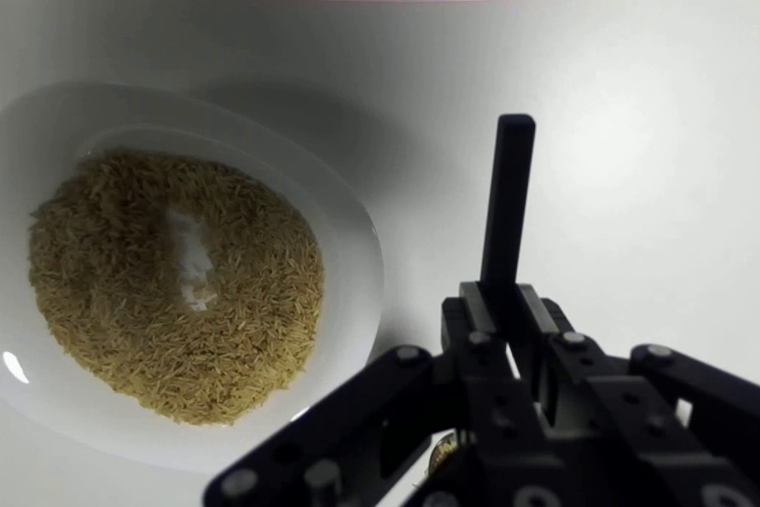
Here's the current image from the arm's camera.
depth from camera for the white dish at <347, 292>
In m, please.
0.301 metres.
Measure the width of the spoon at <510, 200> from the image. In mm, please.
11 millimetres.
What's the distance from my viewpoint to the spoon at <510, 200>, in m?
0.158 metres.
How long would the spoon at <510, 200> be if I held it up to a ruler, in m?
0.054 metres.
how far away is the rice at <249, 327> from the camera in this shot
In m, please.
0.309 metres.
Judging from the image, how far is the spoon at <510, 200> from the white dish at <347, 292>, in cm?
16.2 centimetres.
